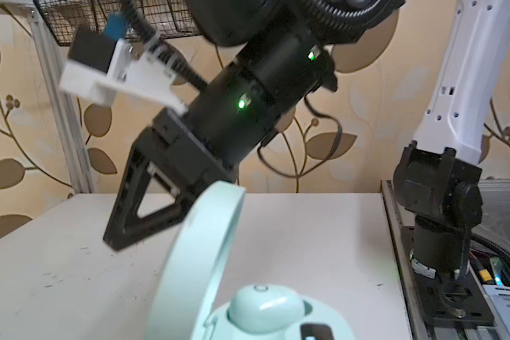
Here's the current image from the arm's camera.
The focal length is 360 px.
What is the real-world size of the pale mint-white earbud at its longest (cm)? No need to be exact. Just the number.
2
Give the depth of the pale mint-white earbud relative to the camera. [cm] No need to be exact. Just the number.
9
